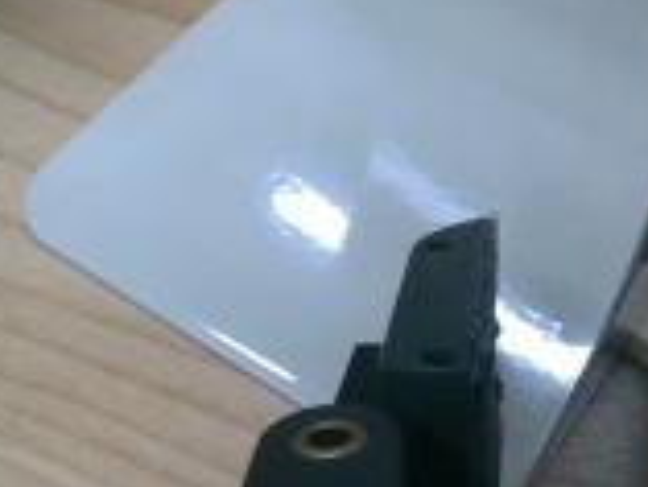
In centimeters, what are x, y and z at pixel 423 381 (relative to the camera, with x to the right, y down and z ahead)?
(0.8, 1.1, 7.1)

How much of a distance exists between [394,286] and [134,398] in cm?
3.6

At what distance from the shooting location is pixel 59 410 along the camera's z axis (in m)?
0.121

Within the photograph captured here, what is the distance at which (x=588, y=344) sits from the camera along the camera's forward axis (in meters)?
0.110

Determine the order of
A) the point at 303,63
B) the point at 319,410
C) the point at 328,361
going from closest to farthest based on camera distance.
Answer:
the point at 319,410 < the point at 328,361 < the point at 303,63

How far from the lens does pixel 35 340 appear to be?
0.127 meters

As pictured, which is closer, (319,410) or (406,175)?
(319,410)

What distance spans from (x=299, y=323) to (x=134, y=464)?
2.6cm

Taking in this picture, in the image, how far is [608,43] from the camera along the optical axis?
0.135 meters

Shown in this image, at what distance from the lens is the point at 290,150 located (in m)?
0.136

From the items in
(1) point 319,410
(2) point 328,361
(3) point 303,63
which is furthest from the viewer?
(3) point 303,63

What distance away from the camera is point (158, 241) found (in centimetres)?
13.1

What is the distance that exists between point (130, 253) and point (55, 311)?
0.012 meters

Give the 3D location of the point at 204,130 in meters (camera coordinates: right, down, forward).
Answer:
(-0.017, -0.017, 0.141)

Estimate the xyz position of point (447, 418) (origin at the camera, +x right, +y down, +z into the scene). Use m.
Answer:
(0.010, 0.014, 0.071)

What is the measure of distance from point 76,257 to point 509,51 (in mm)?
70

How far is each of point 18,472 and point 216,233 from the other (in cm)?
3.9

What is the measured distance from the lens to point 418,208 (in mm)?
126

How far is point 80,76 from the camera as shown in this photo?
0.153 metres

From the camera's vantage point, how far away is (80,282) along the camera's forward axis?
0.131 meters

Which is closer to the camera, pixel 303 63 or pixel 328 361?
pixel 328 361

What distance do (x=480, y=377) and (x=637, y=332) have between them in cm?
4.6
